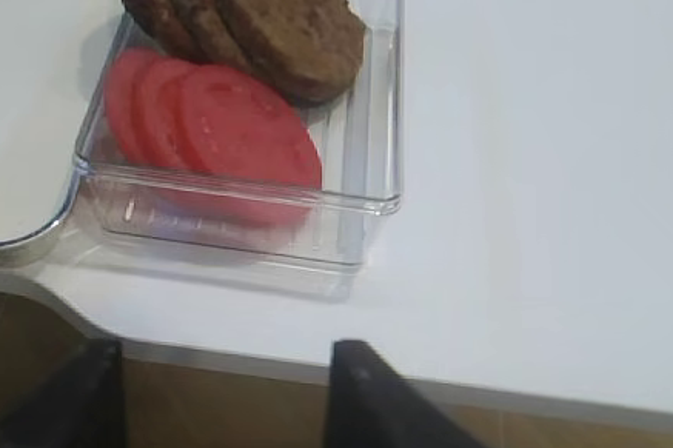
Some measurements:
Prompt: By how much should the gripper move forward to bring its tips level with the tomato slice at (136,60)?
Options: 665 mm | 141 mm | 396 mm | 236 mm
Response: 236 mm

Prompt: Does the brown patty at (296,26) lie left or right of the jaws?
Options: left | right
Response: right

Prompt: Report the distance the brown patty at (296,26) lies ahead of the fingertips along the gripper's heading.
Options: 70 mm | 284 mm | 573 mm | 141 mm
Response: 284 mm

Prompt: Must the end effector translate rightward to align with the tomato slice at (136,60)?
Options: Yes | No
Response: No

